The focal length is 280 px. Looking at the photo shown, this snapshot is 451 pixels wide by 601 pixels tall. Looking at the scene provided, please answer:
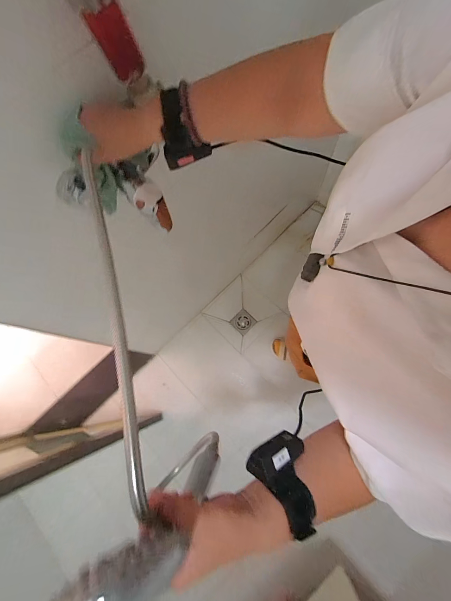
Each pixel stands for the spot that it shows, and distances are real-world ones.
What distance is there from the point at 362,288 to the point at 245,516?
10.16 inches

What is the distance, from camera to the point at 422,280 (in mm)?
216

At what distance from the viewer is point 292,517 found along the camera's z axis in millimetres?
308

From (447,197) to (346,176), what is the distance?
11.7 cm

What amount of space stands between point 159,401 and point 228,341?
471mm

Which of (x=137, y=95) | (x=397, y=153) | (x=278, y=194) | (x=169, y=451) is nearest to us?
(x=397, y=153)

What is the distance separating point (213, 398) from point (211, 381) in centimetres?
8.7

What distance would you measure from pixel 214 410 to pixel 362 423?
4.147 ft

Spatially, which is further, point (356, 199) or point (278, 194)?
point (278, 194)

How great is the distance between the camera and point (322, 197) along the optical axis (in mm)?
1625

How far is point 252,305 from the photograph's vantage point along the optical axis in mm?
1561

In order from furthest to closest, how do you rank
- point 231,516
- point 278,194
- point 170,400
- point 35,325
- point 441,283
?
point 278,194 → point 170,400 → point 35,325 → point 231,516 → point 441,283

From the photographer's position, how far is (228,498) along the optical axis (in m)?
0.306

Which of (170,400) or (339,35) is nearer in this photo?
(339,35)

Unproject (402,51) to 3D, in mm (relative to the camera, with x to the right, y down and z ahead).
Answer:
(148, -209, 234)

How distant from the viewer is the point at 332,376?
1.066 feet

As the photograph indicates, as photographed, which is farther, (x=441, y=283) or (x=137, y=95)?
(x=137, y=95)

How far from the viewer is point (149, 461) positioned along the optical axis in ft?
4.045

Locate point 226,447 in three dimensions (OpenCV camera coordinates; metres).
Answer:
(0.006, 0.719, 1.361)

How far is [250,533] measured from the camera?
0.277 metres

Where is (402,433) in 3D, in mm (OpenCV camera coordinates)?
(153, 115, 242)

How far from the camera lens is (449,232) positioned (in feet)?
0.683

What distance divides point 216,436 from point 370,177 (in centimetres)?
41.8
